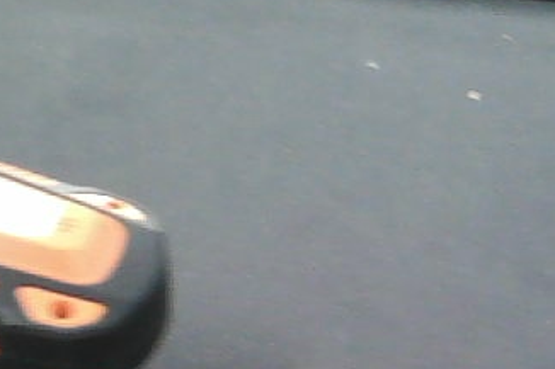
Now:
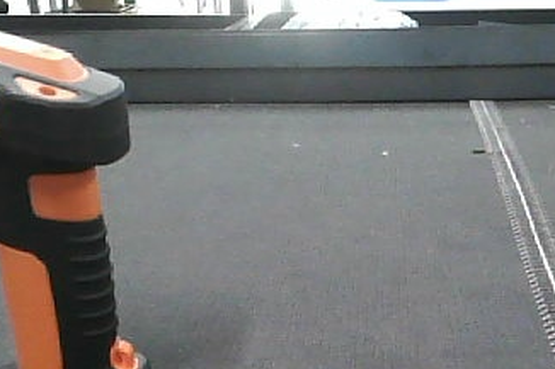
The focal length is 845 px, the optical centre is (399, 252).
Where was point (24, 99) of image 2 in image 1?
[29, 331]
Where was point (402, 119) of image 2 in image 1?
[498, 31]
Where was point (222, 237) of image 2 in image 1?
[277, 227]
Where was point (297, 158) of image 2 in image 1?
[371, 90]
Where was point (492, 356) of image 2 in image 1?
out of view
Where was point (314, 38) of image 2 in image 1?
out of view
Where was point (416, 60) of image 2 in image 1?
out of view
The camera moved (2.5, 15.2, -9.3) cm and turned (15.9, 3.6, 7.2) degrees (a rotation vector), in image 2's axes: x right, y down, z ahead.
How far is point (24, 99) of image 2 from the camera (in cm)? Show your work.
Same point in image 1: (29, 331)
Lens distortion: small
Without the rotation = (29, 331) rotated by (-15.9, -3.6, -7.2) degrees = (-38, 643)
Parallax in y = 643 - 99 = 544 px
Pixels from centre = 643 - 252 = 391 px
Depth = (focal length · move down - pixels from centre · move ahead) / parallax = (845 · 15.2 - 391 · (-9.3)) / 544 = (12844 - (-3636.3)) / 544 = 16480.3 / 544 = 30.3 cm
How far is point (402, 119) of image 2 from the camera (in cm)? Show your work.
Same point in image 1: (498, 31)
Lens distortion: small
Without the rotation = (498, 31) rotated by (-15.9, -3.6, -7.2) degrees = (429, 263)
Parallax in y = 263 - 119 = 144 px
Pixels from centre = 263 - 252 = 11 px
Depth = (focal length · move down - pixels from centre · move ahead) / parallax = (845 · 15.2 - 11 · (-9.3)) / 144 = (12844 - (-102.3)) / 144 = 12946.3 / 144 = 89.9 cm
